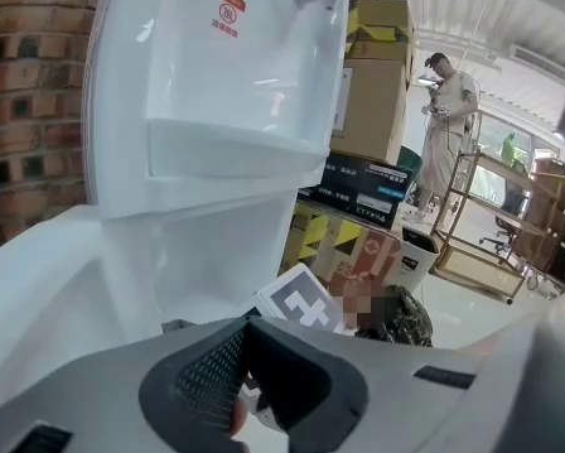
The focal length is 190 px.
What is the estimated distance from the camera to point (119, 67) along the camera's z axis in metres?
0.052

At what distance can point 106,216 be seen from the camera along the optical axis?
0.269 ft

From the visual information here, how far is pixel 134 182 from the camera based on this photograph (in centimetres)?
8.6

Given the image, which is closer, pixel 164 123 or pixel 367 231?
pixel 164 123

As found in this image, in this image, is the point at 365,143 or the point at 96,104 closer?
the point at 96,104

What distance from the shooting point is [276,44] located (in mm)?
190

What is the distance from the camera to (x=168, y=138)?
0.091 metres

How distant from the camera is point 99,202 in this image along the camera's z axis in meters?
0.077

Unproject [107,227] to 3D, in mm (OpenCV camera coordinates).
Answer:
(-110, 2, 91)

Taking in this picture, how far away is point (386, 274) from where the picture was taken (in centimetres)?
48.6

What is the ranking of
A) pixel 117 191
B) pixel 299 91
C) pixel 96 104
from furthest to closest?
1. pixel 299 91
2. pixel 117 191
3. pixel 96 104

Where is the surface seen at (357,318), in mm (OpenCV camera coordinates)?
(239, 286, 561)

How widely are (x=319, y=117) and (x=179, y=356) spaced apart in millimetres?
333

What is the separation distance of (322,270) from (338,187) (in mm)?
245

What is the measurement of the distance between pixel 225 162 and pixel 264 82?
5.83 inches

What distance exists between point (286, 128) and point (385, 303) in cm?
66.7

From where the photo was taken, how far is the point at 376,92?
372 mm

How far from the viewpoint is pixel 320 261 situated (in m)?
0.552

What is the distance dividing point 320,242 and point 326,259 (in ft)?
0.167

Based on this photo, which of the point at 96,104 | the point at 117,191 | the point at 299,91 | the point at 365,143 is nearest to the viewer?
the point at 96,104

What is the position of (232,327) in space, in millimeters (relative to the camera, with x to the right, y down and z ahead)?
(-24, 52, 89)

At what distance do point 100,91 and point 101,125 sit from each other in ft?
0.055
